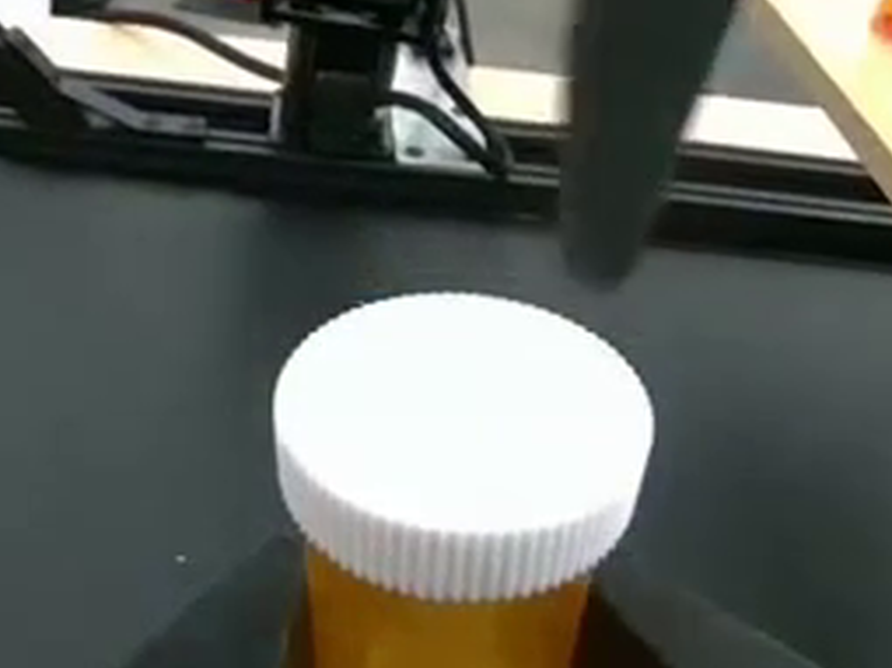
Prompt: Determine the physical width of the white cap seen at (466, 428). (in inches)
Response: 1.0 inches

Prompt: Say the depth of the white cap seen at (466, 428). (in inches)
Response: 3.2 inches

